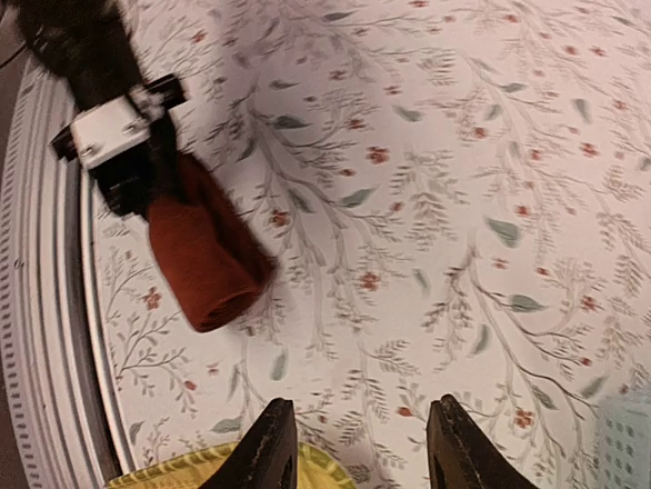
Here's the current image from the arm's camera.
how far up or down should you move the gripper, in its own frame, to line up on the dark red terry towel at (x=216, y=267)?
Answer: down by 4.7 centimeters
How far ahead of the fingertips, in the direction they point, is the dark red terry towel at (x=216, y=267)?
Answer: 14.6 centimeters
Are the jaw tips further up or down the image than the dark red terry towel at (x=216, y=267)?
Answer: down
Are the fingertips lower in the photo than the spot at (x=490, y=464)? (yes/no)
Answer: no
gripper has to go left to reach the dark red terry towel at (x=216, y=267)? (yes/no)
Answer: yes
